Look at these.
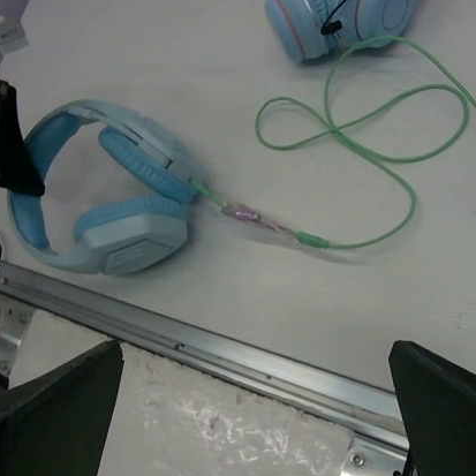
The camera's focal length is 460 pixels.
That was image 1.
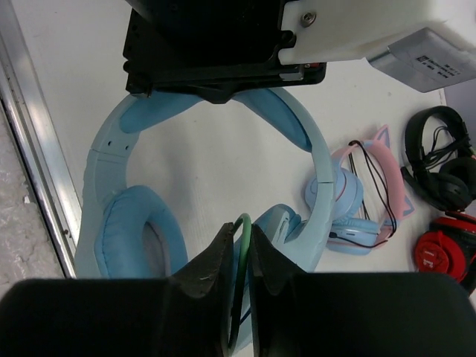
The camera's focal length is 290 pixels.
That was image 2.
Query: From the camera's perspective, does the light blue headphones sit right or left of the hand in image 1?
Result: right
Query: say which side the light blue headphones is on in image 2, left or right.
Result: left
